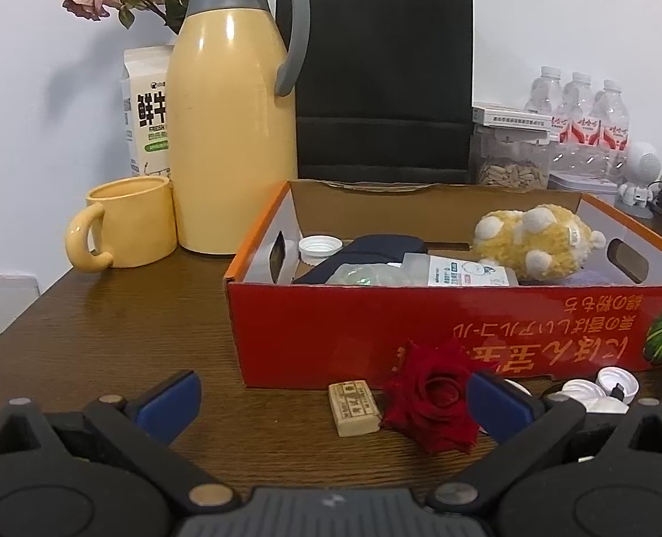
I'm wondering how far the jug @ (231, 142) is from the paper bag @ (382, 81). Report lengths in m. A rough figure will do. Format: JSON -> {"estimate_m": 0.23}
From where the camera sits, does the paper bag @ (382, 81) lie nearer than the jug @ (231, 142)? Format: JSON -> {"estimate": false}
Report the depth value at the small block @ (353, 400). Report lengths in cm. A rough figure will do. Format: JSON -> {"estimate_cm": 21}
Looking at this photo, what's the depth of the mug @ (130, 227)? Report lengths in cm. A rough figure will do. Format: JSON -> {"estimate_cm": 38}
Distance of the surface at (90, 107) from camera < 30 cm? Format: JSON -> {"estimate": false}
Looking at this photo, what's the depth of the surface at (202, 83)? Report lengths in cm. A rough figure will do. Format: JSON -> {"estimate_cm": 35}
